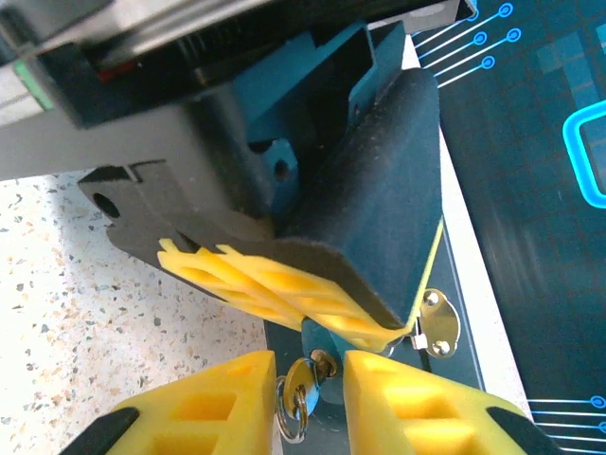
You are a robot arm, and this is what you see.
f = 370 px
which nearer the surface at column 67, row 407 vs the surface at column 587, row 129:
The surface at column 67, row 407
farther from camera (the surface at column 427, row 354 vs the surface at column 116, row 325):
The surface at column 116, row 325
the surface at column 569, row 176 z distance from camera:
49.5 cm
